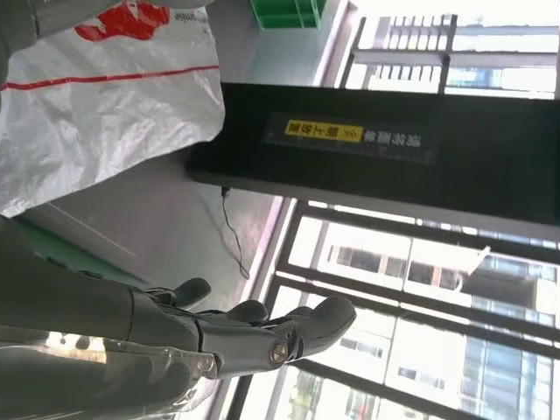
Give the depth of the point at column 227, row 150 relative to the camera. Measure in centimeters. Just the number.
46.6

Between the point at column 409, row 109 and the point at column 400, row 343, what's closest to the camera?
point at column 409, row 109

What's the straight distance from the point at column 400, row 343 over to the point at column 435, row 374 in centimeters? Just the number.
23.2

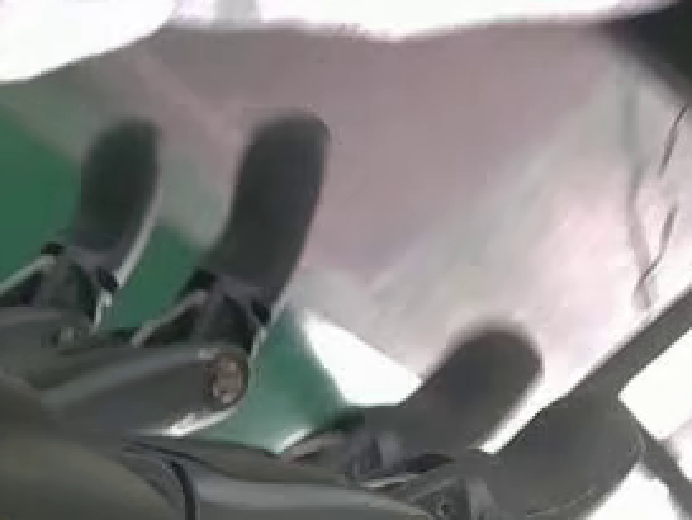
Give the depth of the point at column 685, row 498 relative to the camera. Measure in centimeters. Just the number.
230.8

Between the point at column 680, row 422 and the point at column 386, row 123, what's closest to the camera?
point at column 386, row 123

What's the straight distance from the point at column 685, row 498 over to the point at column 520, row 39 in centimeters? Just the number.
210.0

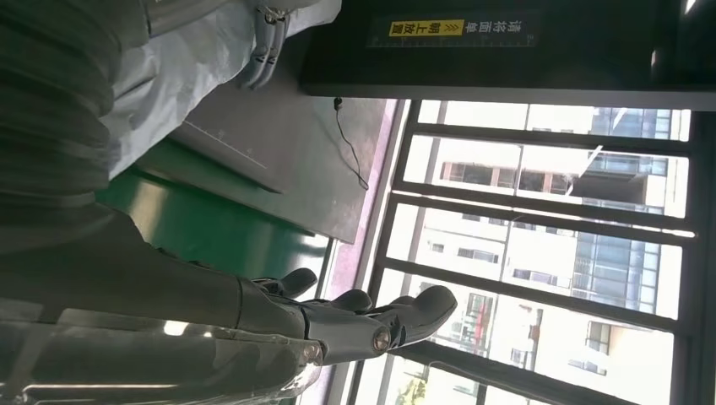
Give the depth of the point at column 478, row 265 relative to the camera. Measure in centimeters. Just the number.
231.4

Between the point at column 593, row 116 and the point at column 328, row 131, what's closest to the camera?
point at column 328, row 131

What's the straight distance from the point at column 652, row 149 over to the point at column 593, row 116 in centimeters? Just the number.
37.3

